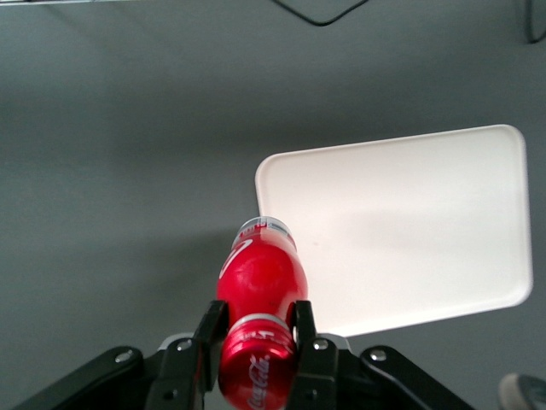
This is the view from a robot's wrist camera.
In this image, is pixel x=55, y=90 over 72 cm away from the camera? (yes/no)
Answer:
No.
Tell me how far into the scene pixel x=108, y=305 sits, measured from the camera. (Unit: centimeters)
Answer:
43.6
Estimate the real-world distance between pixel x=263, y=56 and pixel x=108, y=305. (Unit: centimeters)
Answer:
38.8
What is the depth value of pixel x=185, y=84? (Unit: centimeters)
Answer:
42.2
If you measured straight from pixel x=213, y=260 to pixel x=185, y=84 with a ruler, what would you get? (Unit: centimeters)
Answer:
23.4
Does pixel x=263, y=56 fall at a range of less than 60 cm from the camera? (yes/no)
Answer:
Yes.
